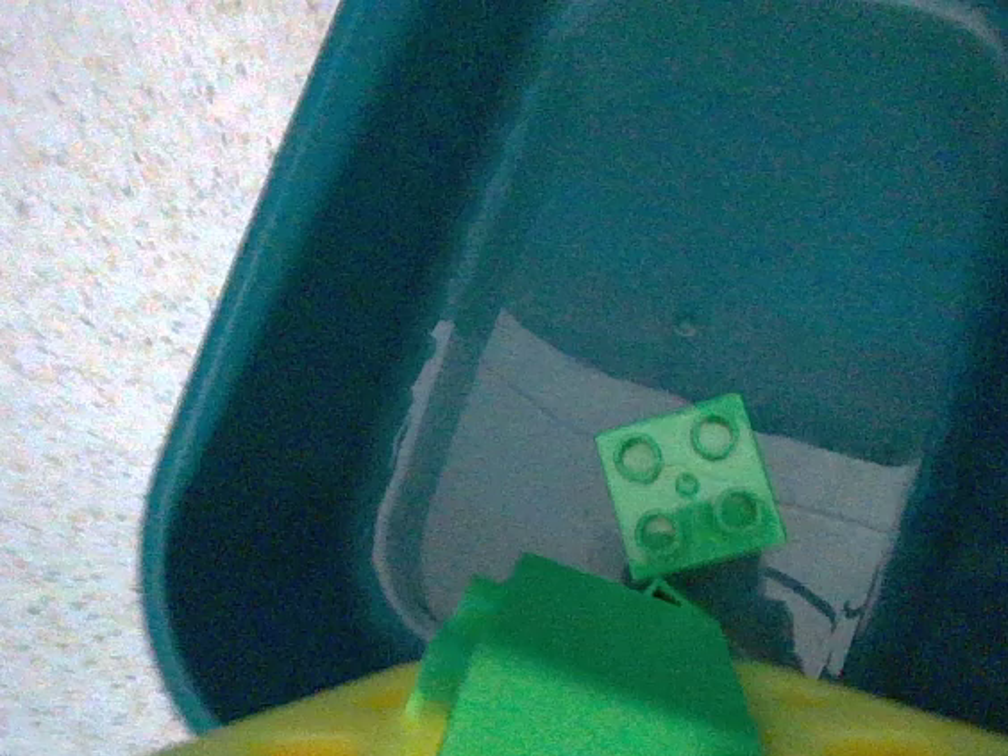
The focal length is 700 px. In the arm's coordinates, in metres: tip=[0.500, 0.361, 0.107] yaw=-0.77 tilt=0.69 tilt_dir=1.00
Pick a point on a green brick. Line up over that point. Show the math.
Green brick: pixel (692, 499)
Where the gripper would land: (585, 695)
Gap right in the image ~ 0.015 m
Gap up in the image ~ 0.032 m
Image right, in the arm's axes = (cos(yaw), sin(yaw)) = (cos(-0.77), sin(-0.77)) = (0.718, -0.696)
Image up, in the arm's axes = (-sin(yaw), cos(yaw)) = (0.696, 0.718)
Move = gap right * image right + gap up * image up = 0.015 * (0.718, -0.696) + 0.032 * (0.696, 0.718) = (0.033, 0.013) m
Goal = tip + move = (0.500, 0.361) + (0.033, 0.013) = (0.533, 0.374) m
Length of the move = sqrt(0.033**2 + 0.013**2) = 0.035 m
Lined up already (within 0.02 m)? 0.035 >= 0.02, so no
